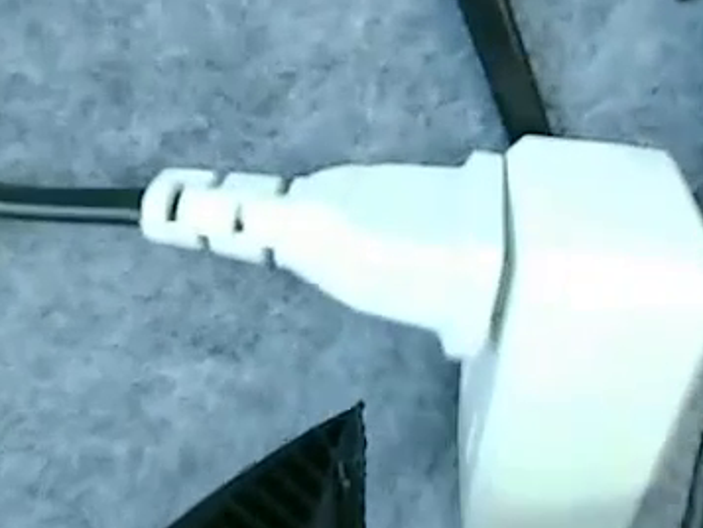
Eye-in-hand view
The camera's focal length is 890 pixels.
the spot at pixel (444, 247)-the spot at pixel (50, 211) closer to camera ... spot at pixel (444, 247)
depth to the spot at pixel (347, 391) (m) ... 0.126
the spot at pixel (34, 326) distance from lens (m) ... 0.121
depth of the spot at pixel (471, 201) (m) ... 0.094
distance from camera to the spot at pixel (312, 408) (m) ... 0.128
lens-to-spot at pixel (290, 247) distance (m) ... 0.097
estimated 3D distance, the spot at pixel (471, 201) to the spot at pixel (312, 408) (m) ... 0.047
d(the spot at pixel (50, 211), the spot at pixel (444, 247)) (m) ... 0.051
